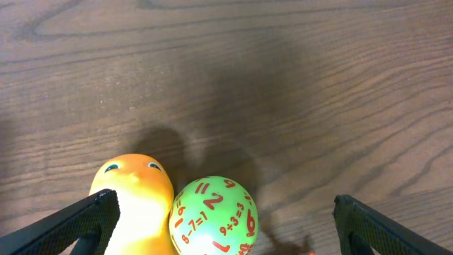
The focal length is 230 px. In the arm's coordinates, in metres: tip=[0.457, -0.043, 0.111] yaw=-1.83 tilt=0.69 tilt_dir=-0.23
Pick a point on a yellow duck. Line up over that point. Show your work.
Yellow duck: pixel (132, 174)
Spot straight below the gripper: (226, 202)
Error right in the image ~ -0.064 m
Error up in the image ~ 0.018 m
Image right, in the arm's axes = (cos(yaw), sin(yaw)) = (cos(-1.83), sin(-1.83)) = (-0.256, -0.967)
Image up, in the arm's axes = (-sin(yaw), cos(yaw)) = (0.967, -0.256)
Move = error right * image right + error up * image up = -0.064 * (-0.256, -0.967) + 0.018 * (0.967, -0.256) = (0.034, 0.057) m
Goal = tip + move = (0.457, -0.043) + (0.034, 0.057) = (0.491, 0.014) m
Distance to move = sqrt(0.034**2 + 0.057**2) = 0.066 m
Lined up before the move (within 0.02 m)? 0.066 >= 0.02, so no
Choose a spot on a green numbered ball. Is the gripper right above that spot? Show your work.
Green numbered ball: pixel (213, 223)
Spot straight below the gripper: (226, 202)
Error right in the image ~ -0.008 m
Error up in the image ~ -0.012 m
Image right, in the arm's axes = (cos(yaw), sin(yaw)) = (cos(-1.83), sin(-1.83)) = (-0.256, -0.967)
Image up, in the arm's axes = (-sin(yaw), cos(yaw)) = (0.967, -0.256)
Move = error right * image right + error up * image up = -0.008 * (-0.256, -0.967) + (-0.012) * (0.967, -0.256) = (-0.010, 0.011) m
Goal = tip + move = (0.457, -0.043) + (-0.010, 0.011) = (0.447, -0.032) m
Distance to move = sqrt((-0.010)**2 + 0.011**2) = 0.015 m
Lined up (within 0.02 m)? 0.015 < 0.02, so yes
